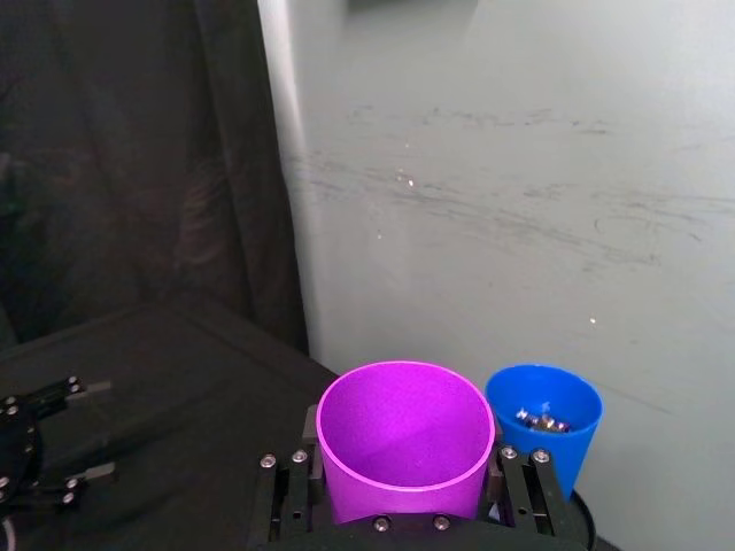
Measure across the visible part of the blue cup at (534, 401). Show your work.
True size ≈ 6.4 cm
Edge pixels: (500, 371), (587, 449)
Size in pixels = √((587 - 500)² + (449 - 371)²) = 117 px
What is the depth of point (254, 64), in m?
0.82
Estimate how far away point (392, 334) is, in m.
0.92
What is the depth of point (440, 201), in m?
0.71
